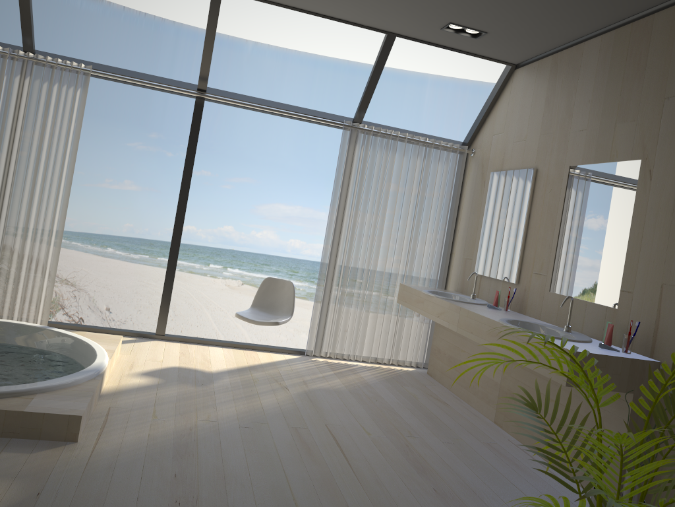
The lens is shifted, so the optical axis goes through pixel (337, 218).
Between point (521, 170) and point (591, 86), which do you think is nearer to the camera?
point (591, 86)

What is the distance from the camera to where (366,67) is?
15.5 m

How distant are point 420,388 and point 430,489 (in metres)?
1.90

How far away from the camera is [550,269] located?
398 cm

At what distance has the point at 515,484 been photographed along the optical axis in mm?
3065

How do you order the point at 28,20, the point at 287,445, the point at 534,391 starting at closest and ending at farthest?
the point at 287,445 < the point at 534,391 < the point at 28,20

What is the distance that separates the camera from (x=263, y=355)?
4.93 m

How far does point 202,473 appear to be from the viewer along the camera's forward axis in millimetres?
2596

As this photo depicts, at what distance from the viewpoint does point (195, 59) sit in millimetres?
14775

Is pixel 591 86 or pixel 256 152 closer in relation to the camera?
pixel 591 86

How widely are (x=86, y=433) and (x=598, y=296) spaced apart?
9.56 feet

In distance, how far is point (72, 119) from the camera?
454 centimetres

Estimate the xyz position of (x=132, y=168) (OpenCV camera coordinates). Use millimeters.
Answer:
(-5053, -1239, 14360)

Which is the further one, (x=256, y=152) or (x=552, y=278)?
(x=256, y=152)

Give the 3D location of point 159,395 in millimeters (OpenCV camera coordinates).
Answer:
(-1073, 1066, 3525)

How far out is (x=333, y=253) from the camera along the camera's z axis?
16.8 ft

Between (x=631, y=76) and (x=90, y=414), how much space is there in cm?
362

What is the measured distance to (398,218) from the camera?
5.23 meters

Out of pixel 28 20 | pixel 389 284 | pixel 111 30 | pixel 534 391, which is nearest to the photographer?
pixel 534 391

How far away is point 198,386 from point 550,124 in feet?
10.1

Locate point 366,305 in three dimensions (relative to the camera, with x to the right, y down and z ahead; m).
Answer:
(0.26, 0.78, 5.22)

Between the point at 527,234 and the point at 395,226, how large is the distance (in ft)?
4.19

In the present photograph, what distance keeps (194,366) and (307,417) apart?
1108 millimetres
